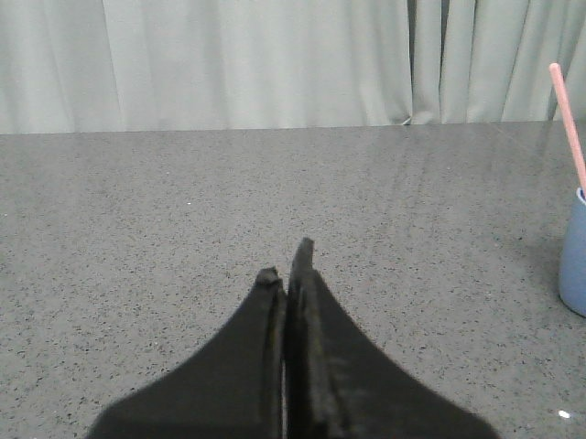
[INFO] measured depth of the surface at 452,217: 21.6in
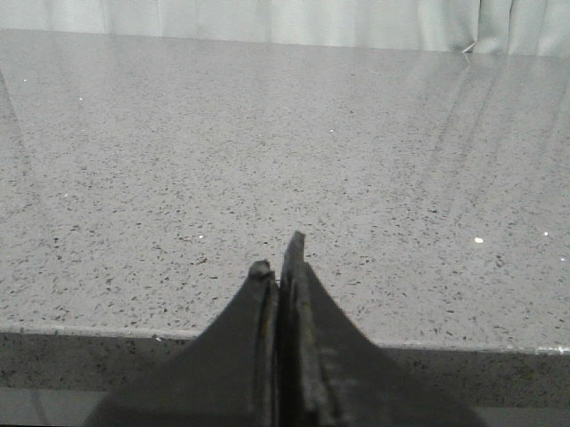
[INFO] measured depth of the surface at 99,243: 9.3in
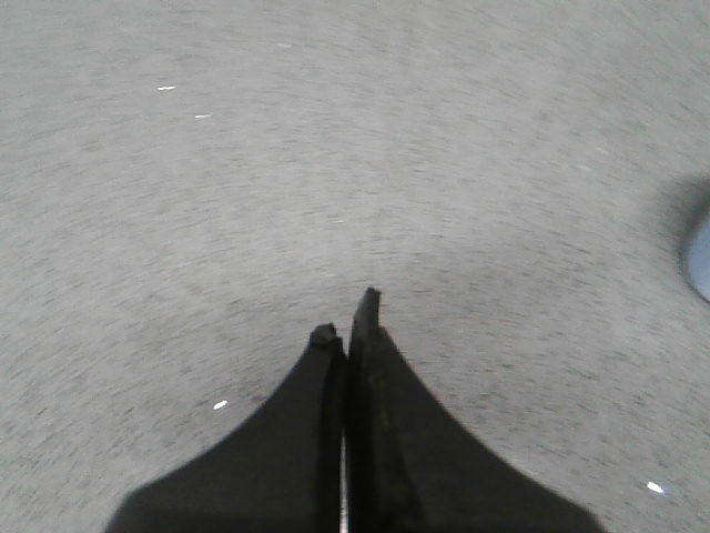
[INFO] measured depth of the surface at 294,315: 13.7in
